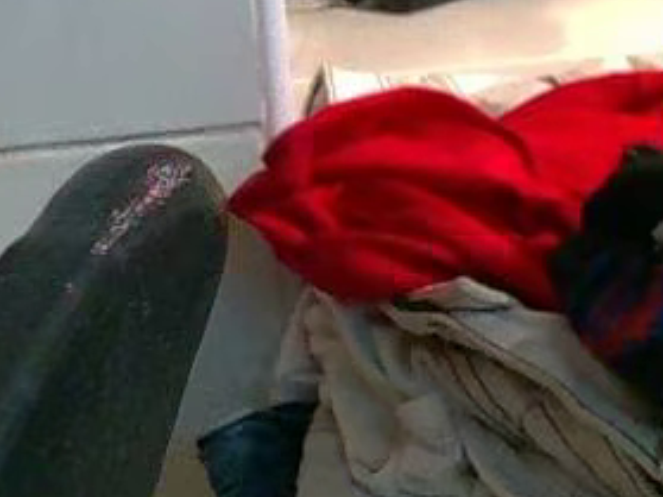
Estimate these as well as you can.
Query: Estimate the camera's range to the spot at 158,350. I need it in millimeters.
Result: Approximately 87 millimeters.
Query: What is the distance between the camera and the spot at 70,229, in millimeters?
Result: It's roughly 81 millimeters from the lens.
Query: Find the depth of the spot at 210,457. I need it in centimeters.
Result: Looks like 37.0 centimeters.
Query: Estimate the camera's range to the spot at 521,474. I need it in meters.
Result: It's roughly 0.291 meters from the lens.
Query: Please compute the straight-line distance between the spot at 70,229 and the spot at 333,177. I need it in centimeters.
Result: approx 26.1 centimeters
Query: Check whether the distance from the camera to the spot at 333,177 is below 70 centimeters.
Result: yes
